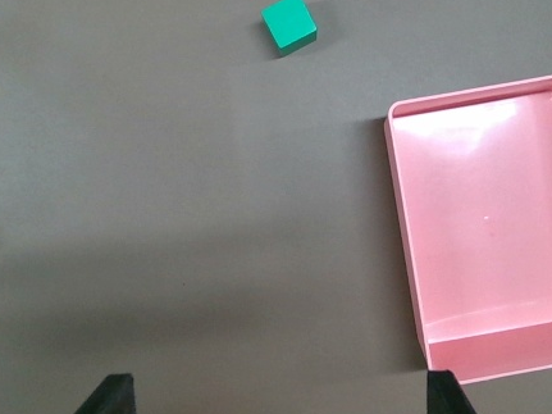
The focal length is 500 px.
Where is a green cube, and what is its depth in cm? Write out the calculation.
Location: (290, 22)
Opposite edges: (272, 33), (310, 14)
Apparent size = sqrt((310 - 272)^2 + (33 - 14)^2) = 42 px
True size ≈ 4.8 cm
Depth = focal length * true size / apparent size = 500 * 4.8 / 42 = 57.1 cm
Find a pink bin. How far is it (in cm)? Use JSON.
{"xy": [506, 171], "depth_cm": 62.6}
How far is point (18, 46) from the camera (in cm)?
61.2
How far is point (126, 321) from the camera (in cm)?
64.5
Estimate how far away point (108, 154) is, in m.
0.625
